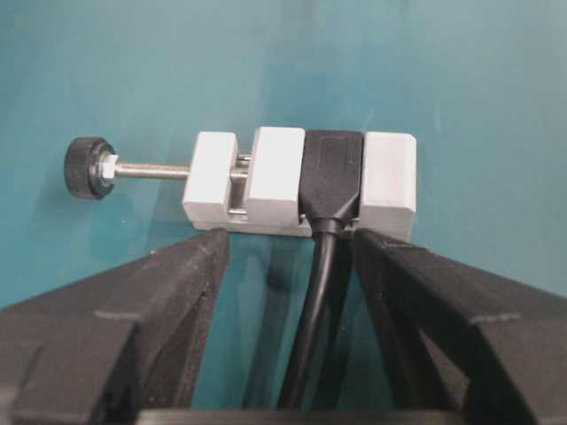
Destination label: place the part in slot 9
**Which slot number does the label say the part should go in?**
The label says it should go in slot 9.

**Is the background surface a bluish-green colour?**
Yes, it's bluish-green.

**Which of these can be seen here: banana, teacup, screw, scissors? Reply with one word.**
Screw

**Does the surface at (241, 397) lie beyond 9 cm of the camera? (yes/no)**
Yes

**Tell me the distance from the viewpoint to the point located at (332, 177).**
14.9 cm

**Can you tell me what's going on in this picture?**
Two dark gripper fingers reach toward a small white clamp-like fixture holding a black piece with a cable-like tail, on a blue-green surface.

